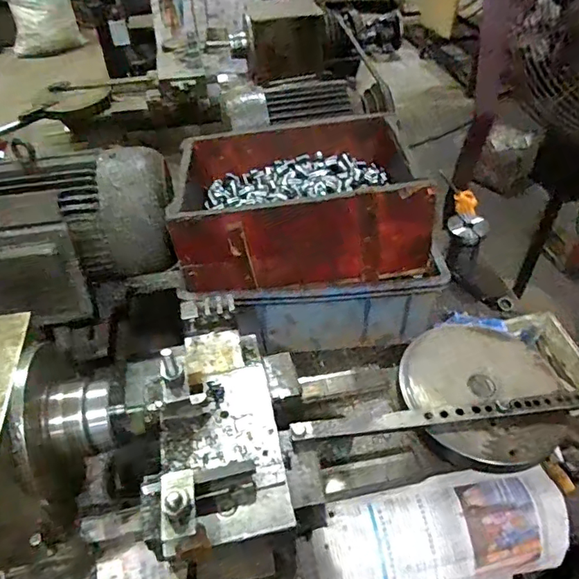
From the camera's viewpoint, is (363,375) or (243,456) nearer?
(243,456)

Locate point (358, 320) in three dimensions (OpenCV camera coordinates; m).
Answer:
(0.110, 0.049, 0.785)

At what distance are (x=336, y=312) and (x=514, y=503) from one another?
350 millimetres

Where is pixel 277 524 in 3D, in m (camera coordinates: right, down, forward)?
(-0.010, 0.202, 0.423)

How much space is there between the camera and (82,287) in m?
0.678

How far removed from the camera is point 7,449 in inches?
15.24

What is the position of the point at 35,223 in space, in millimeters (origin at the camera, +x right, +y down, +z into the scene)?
(-335, -87, 650)

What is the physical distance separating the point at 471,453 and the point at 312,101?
0.712 metres

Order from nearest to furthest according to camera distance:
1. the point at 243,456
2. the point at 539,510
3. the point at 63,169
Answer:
the point at 243,456 < the point at 539,510 < the point at 63,169

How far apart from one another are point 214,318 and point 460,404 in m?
0.314

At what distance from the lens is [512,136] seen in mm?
2512

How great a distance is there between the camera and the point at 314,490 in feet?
1.656

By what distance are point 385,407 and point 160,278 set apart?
364 millimetres

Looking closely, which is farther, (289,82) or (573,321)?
(573,321)

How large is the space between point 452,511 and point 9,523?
1.536 feet

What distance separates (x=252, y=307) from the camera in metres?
0.750

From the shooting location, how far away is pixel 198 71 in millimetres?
1206

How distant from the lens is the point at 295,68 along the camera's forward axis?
4.062 ft

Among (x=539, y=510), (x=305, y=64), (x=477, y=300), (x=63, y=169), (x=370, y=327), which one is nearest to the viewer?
(x=539, y=510)

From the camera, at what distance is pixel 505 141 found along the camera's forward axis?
8.134 feet

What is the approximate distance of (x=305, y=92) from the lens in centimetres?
98.5

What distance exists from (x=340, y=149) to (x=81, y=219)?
0.434 m

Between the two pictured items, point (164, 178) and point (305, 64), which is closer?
point (164, 178)
